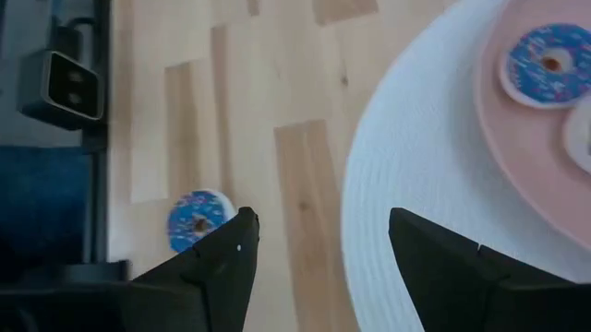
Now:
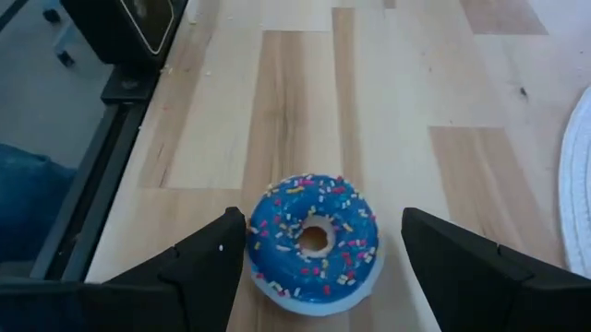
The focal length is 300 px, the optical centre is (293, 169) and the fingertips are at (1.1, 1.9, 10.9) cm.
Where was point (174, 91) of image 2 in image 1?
[120, 138]
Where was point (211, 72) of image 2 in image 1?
[138, 117]
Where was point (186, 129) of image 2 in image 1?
[132, 164]
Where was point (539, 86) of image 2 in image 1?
[358, 70]
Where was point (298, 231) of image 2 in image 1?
[193, 224]
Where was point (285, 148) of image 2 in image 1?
[189, 165]
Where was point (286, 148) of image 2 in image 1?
[189, 165]
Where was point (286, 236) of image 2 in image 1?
[184, 230]
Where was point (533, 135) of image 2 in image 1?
[344, 119]
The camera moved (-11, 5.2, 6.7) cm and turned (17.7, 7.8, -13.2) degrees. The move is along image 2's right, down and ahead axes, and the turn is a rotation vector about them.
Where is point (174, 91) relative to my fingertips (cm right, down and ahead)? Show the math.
Same point in image 1: (120, 138)
Lens distortion: small
Without the rotation = (120, 138) rotated by (-17.7, -7.8, 13.2) degrees = (64, 185)
Shift in x = 64 - 174 = -110 px
Pixels from centre = 64 - 293 = -229 px
Depth = (focal length * move right - pixels from centre * move ahead) / shift = (300 * (-11) - (-229) * 6.7) / (-110) = (-3300 - (-1534.3)) / (-110) = -1765.7 / (-110) = 16.1 cm
Right of the camera = (x - centre x) * depth / focal length = (174 - 293) * 16.1 / 300 = -6.4 cm
Down from the camera = (y - centre y) * depth / focal length = (91 - 169) * 16.1 / 300 = -4.2 cm
Offset = (right, down, depth) - fingertips = (-6.4, -4.2, 16.1) - (1.1, 1.9, 10.9) = (-7.5, -6.1, 5.2) cm
Is that point where the fingertips would close? no
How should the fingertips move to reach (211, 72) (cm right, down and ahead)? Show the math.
Same point in image 1: (138, 117)
Lens distortion: small
Without the rotation = (138, 117) rotated by (-17.7, -7.8, 13.2) degrees = (93, 168)
Shift in x = 93 - 211 = -118 px
Pixels from centre = 93 - 293 = -200 px
Depth = (focal length * move right - pixels from centre * move ahead) / shift = (300 * (-11) - (-200) * 6.7) / (-118) = (-3300 - (-1340)) / (-118) = -1960 / (-118) = 16.6 cm
Right of the camera = (x - centre x) * depth / focal length = (211 - 293) * 16.6 / 300 = -4.5 cm
Down from the camera = (y - centre y) * depth / focal length = (72 - 169) * 16.6 / 300 = -5.4 cm
Offset = (right, down, depth) - fingertips = (-4.5, -5.4, 16.6) - (1.1, 1.9, 10.9) = (-5.6, -7.3, 5.7) cm
Is that point where the fingertips would close? no
